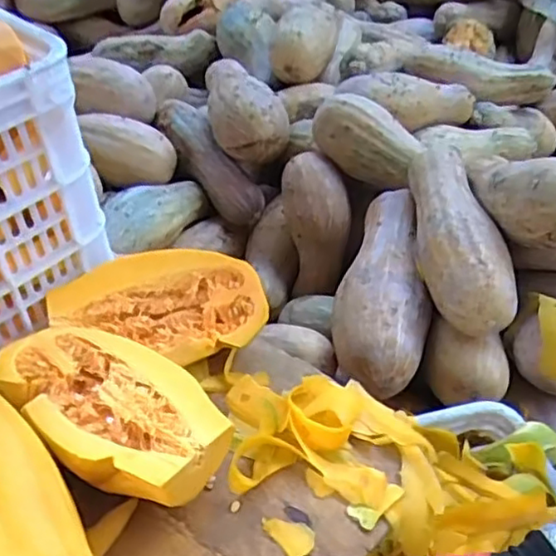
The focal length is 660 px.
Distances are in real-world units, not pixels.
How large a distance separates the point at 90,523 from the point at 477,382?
525mm

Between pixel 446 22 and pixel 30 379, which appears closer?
pixel 30 379

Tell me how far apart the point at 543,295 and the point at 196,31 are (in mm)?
892

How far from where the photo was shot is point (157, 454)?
0.54 meters

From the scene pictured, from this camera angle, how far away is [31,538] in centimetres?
46.1

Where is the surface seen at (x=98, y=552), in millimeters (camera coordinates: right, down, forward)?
(-149, 229, 543)

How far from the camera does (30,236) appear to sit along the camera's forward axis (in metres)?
0.65

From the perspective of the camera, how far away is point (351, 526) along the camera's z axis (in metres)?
0.57

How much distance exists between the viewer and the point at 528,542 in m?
0.41

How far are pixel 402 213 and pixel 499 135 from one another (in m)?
0.40

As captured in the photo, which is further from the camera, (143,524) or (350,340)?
(350,340)

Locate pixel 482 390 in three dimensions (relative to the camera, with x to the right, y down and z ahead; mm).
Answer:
(275, 151, 851)

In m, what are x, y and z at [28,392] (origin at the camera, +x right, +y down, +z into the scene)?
(-0.217, 0.102, 0.590)

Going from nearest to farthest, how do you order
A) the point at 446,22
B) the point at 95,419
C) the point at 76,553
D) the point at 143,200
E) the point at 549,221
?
the point at 76,553 → the point at 95,419 → the point at 549,221 → the point at 143,200 → the point at 446,22

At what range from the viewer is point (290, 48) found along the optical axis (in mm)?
1208

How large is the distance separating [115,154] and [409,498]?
0.81m

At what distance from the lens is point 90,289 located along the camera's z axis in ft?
2.27

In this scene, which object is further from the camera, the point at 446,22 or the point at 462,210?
the point at 446,22

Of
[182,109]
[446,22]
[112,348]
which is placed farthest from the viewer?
[446,22]

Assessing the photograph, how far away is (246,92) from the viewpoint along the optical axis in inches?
44.64

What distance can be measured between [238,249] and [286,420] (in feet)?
1.99

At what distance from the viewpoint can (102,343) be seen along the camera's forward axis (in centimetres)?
64.2

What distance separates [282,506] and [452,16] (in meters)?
1.25
